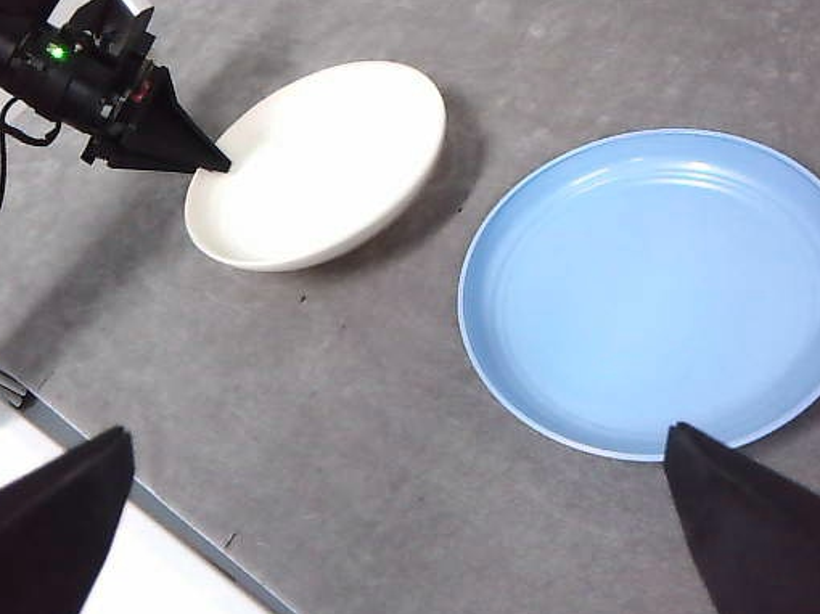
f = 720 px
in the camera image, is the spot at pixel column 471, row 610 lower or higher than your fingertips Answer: lower
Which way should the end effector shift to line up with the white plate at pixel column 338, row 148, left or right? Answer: left
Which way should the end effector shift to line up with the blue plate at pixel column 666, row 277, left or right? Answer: right
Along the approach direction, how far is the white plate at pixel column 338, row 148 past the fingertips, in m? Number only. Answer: 0.432
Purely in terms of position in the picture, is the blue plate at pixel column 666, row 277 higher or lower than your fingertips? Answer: higher
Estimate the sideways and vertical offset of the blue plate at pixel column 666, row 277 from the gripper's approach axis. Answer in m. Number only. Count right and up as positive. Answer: 0.144, -0.072
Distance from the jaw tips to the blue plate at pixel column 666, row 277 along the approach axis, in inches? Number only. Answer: 10.3
